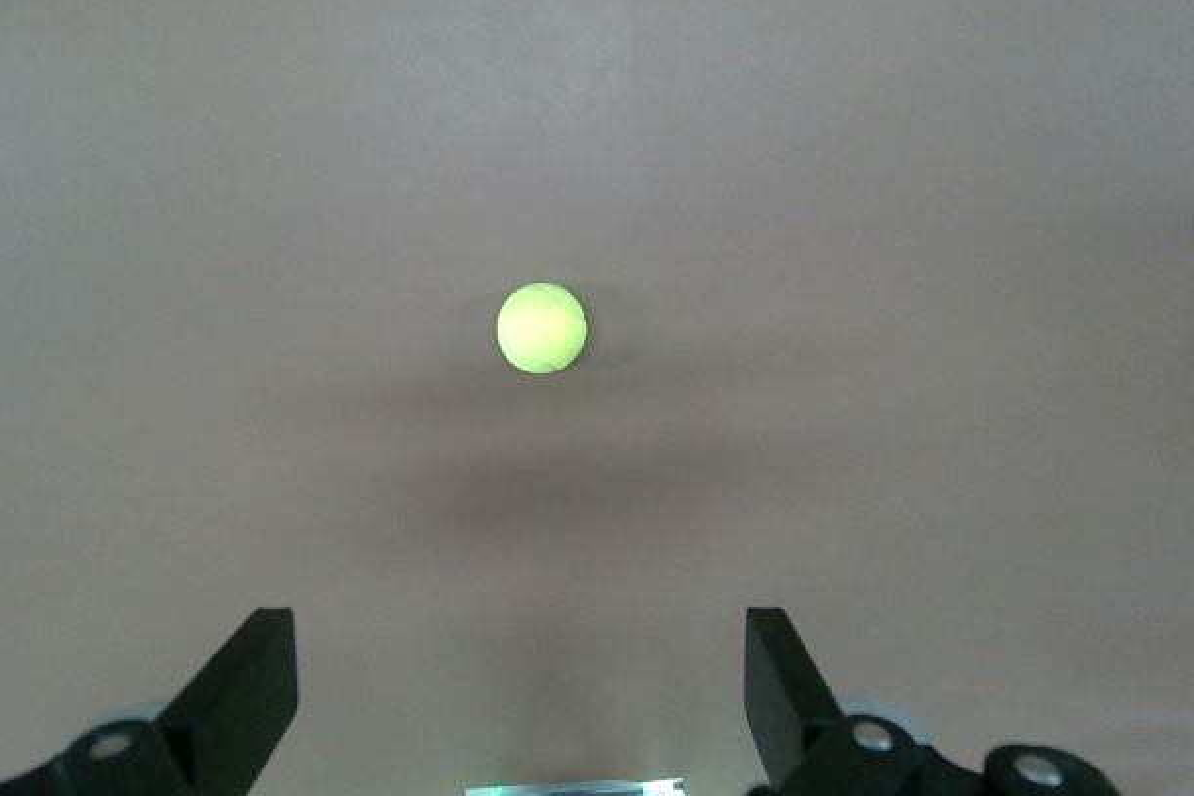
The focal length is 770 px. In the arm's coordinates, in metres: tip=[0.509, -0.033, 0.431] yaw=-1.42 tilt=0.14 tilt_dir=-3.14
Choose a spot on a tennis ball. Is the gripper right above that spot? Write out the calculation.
Tennis ball: pixel (539, 329)
Where the gripper would land: (567, 296)
Error right in the image: about -0.019 m
Error up in the image: about -0.018 m
Image right, in the arm's axes = (cos(yaw), sin(yaw)) = (cos(-1.42), sin(-1.42)) = (0.150, -0.989)
Image up, in the arm's axes = (-sin(yaw), cos(yaw)) = (0.989, 0.150)
Move = error right * image right + error up * image up = -0.019 * (0.150, -0.989) + (-0.018) * (0.989, 0.150) = (-0.021, 0.016) m
New position = tip + move = (0.509, -0.033) + (-0.021, 0.016) = (0.488, -0.017) m
Length of the move = sqrt((-0.021)^2 + 0.016^2) = 0.026 m
Lined up (within 0.02 m)? 0.026 >= 0.02, so no
